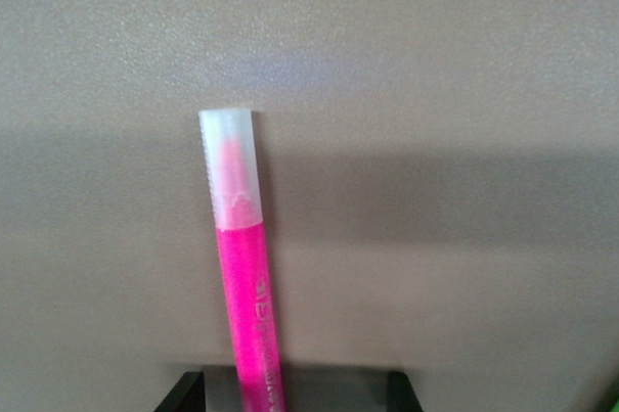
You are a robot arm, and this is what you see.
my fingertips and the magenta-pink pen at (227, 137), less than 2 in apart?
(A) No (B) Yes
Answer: (A) No
